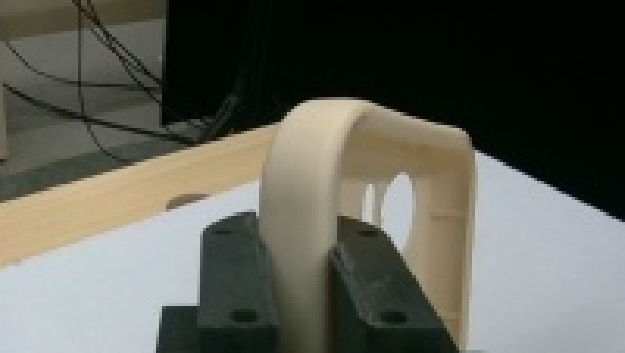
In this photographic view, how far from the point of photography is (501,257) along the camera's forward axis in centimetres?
47.6

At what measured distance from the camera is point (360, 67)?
136.9cm

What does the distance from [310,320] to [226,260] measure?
0.01m

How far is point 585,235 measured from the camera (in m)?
0.52

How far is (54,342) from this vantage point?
13.43 inches

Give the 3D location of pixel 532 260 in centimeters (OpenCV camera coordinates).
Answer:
(14.9, 5.8, 47.9)

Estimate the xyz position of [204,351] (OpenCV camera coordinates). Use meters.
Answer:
(-0.013, 0.020, 0.077)

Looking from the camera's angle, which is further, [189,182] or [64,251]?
[189,182]

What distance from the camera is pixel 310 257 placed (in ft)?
0.33

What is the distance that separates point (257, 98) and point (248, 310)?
4.814ft

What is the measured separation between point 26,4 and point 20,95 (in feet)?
1.80

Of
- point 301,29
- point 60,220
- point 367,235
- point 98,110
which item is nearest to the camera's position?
point 367,235

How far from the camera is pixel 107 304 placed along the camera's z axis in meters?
0.37

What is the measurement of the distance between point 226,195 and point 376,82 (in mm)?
898

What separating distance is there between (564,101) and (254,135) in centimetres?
62.7

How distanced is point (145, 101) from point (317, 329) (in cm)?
209.8

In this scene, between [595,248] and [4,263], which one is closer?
[4,263]

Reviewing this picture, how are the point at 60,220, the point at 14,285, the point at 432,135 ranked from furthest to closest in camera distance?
the point at 60,220 > the point at 14,285 > the point at 432,135

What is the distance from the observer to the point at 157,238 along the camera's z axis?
0.43 metres

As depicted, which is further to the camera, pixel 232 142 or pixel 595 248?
pixel 232 142

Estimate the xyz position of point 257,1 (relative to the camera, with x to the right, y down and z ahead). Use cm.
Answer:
(-12.0, -36.9, 146.2)

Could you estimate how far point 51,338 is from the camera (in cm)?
34.2

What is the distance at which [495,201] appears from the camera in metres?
0.54
